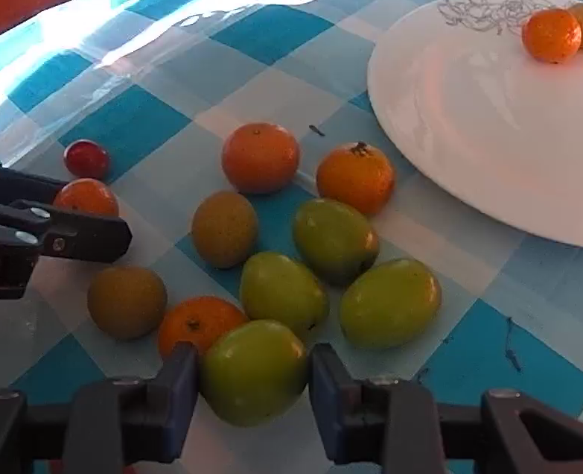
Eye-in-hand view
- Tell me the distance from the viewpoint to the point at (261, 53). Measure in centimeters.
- 31.1 cm
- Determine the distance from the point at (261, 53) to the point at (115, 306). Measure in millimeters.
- 184 mm
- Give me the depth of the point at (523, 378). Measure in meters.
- 0.175 m
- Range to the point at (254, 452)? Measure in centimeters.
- 17.3 cm
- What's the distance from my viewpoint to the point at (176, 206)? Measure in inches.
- 9.7 in
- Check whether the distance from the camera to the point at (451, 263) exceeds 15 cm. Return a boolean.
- true
